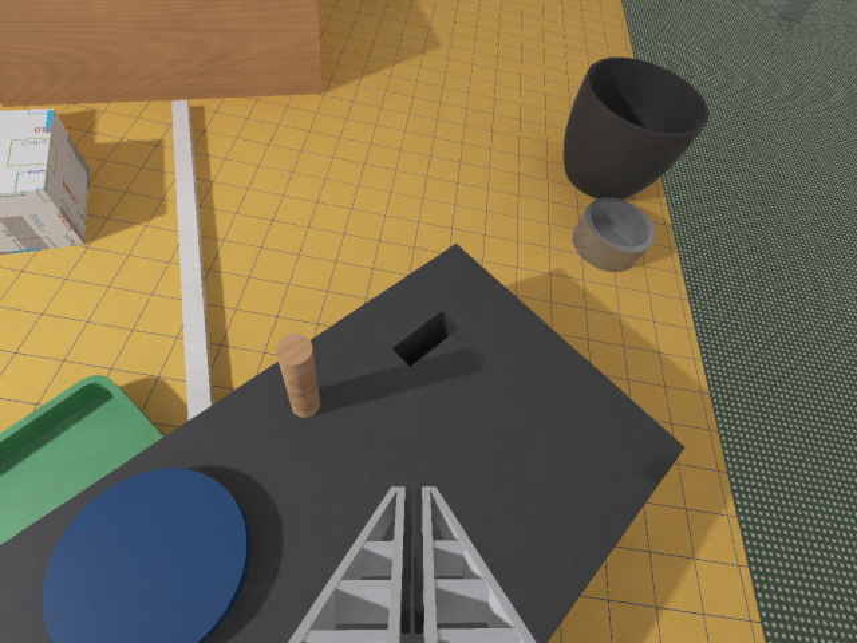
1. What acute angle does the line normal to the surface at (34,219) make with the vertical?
90°
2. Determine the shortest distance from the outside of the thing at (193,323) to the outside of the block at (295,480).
7 mm
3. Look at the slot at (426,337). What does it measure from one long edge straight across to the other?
10 mm
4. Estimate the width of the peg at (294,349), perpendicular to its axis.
10 mm
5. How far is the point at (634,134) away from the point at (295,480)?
256 mm
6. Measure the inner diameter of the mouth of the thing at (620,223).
38 mm
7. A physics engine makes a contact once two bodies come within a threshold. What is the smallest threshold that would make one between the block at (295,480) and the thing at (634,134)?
138 mm
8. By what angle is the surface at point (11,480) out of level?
0°
